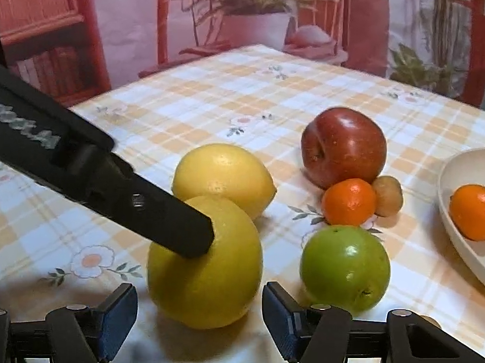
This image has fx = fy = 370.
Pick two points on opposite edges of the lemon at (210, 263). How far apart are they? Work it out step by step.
Real size ≈ 5.6 cm
Opposite edges: (168, 315), (248, 217)
Apparent size = √((248 − 168)² + (315 − 217)²) = 127 px
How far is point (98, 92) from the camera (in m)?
0.72
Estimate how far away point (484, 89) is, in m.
0.79
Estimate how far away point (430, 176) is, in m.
0.27
